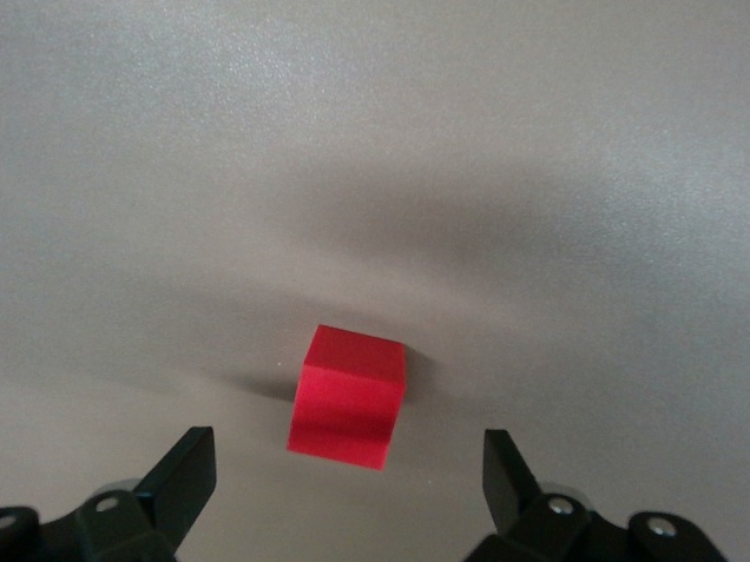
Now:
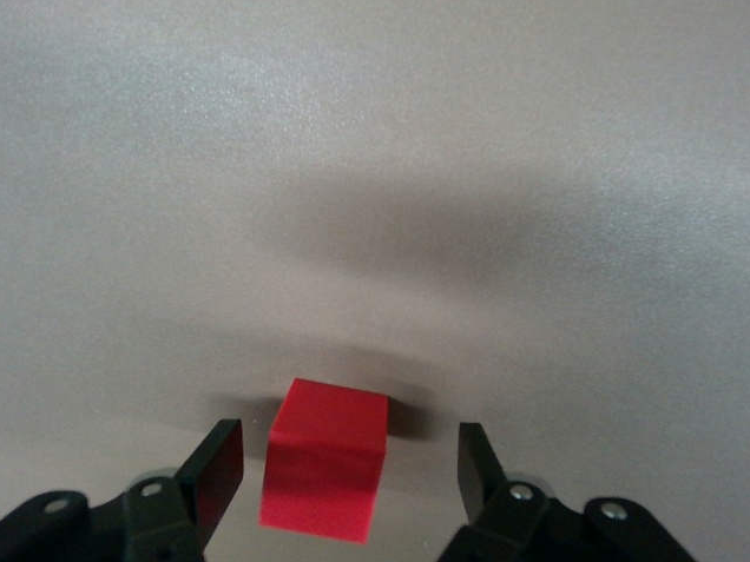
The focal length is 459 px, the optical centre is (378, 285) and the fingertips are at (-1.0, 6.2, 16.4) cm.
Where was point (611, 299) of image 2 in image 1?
[608, 287]
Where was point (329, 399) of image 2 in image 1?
[351, 344]
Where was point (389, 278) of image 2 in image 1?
[397, 259]
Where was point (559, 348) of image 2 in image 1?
[558, 326]
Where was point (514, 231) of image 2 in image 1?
[517, 222]
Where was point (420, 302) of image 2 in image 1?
[429, 280]
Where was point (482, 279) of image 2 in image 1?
[488, 265]
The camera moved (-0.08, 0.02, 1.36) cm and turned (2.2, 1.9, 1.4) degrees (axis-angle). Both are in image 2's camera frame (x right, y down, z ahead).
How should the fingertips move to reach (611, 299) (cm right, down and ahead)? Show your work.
In image 1: (608, 287)
Lens distortion: small
Corrected for the turn = (608, 287) rotated by (-2.2, -1.9, -1.4) degrees = (590, 299)
Disparity in x = 590 − 611 = -21 px
Pixels from centre = 590 − 378 = 212 px
Depth = (focal length × move right − pixels from centre × move ahead) / disparity = (459 × (-0.08) − 212 × 1.36) / (-21) = (-36.72 − 288.32) / (-21) = -325.04 / (-21) = 15.5 cm
Right of the camera = (x − centre x) × depth / focal length = (611 − 378) × 15.5 / 459 = 7.9 cm
Down from the camera = (y − centre y) × depth / focal length = (299 − 285) × 15.5 / 459 = 0.5 cm
From the fingertips = (right, down, depth) − fingertips = (7.9, 0.5, 15.5) − (-1.0, 6.2, 16.4) = (8.9, -5.7, -0.9) cm
Would the fingertips close on that exact spot? no
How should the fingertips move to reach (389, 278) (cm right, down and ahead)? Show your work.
In image 1: (397, 259)
Lens distortion: small
Corrected for the turn = (397, 259) rotated by (-2.2, -1.9, -1.4) degrees = (381, 276)
Disparity in x = 381 − 389 = -8 px, too small to triangulate
Depth ≈ 15.2 cm
Right of the camera = (x − centre x) × depth / focal length = (389 − 378) × 15.2 / 459 = 0.4 cm
Down from the camera = (y − centre y) × depth / focal length = (278 − 285) × 15.2 / 459 = -0.2 cm
From the fingertips = (right, down, depth) − fingertips = (0.4, -0.2, 15.2) − (-1.0, 6.2, 16.4) = (1.4, -6.4, -1.2) cm
Would the fingertips close on that exact spot? no
